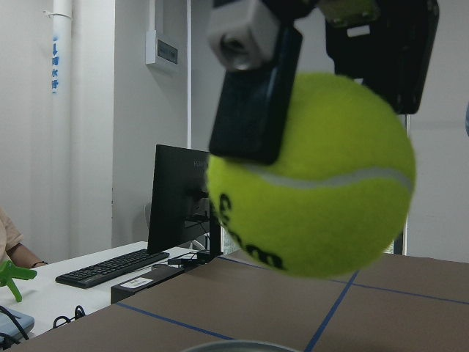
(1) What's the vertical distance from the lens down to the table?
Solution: 11.6 inches
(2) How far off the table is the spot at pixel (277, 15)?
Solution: 13.3 inches
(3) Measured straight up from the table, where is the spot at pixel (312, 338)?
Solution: 0.0 inches
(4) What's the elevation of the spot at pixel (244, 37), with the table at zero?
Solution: 13.0 inches
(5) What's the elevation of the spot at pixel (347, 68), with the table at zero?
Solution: 13.5 inches
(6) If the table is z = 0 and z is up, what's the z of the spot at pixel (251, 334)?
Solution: 0.0 inches
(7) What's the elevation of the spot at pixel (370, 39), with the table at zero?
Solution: 13.9 inches
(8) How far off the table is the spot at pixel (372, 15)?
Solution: 14.0 inches
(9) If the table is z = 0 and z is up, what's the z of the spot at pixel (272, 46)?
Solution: 12.9 inches
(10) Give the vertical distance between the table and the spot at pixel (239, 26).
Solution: 13.1 inches
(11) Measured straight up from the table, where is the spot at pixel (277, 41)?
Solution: 13.0 inches
